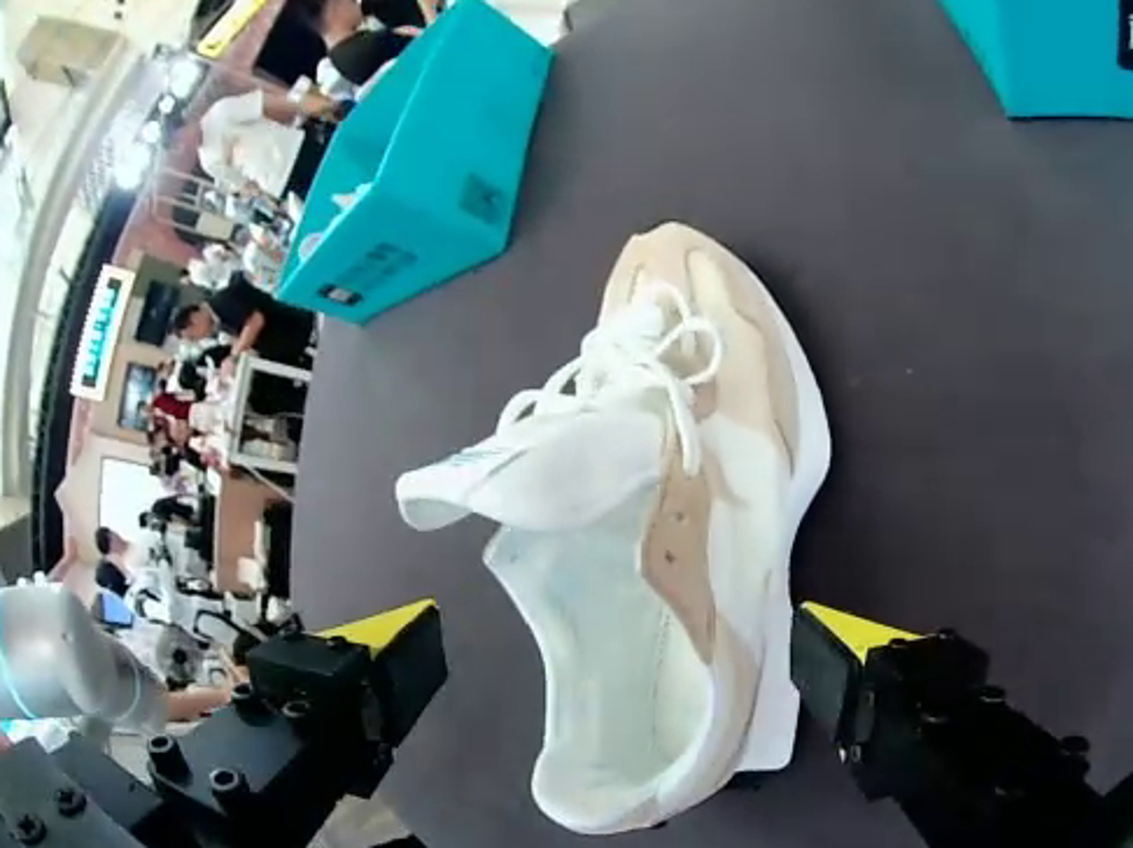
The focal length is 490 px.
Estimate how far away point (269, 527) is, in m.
1.962
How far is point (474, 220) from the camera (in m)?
0.387
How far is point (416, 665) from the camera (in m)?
0.092
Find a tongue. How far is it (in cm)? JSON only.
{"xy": [556, 471], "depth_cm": 13.4}
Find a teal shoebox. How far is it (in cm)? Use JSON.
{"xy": [411, 199], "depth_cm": 33.7}
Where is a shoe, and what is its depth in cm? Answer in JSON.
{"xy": [649, 483], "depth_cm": 15.5}
